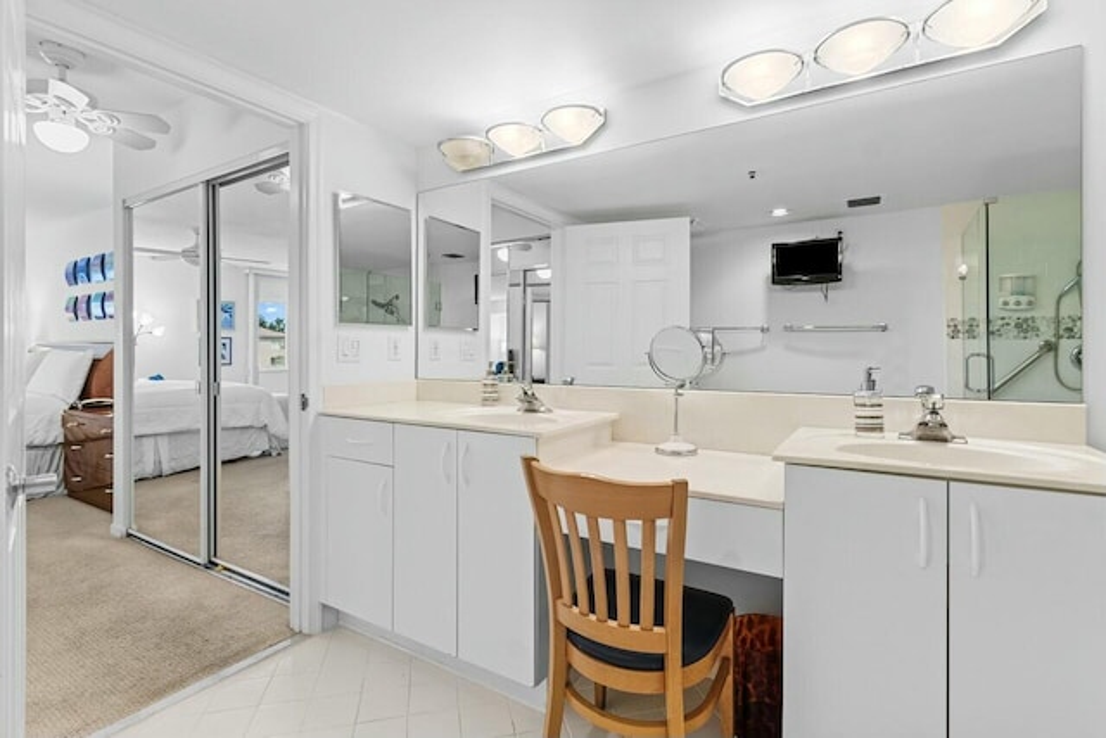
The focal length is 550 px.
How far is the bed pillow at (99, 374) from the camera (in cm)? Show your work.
Opposite edges: (110, 349), (110, 399)
True size: about 40.5 cm
Size in the image = 399 - 349 = 50 px
Depth = focal length * true size / size in the image = 550 * 40.5 / 50 = 445.5 cm
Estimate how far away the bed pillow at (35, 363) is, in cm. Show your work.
Opposite edges: (47, 348), (25, 381)
True size: about 36.6 cm
Size in the image = sqrt((47 - 25)^2 + (381 - 348)^2) = 40 px
Depth = focal length * true size / size in the image = 550 * 36.6 / 40 = 503.2 cm
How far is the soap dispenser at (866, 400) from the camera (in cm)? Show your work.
Opposite edges: (868, 366), (869, 434)
True size: about 20.0 cm
Size in the image = sqrt((869 - 868)^2 + (434 - 366)^2) = 68 px
Depth = focal length * true size / size in the image = 550 * 20.0 / 68 = 161.8 cm
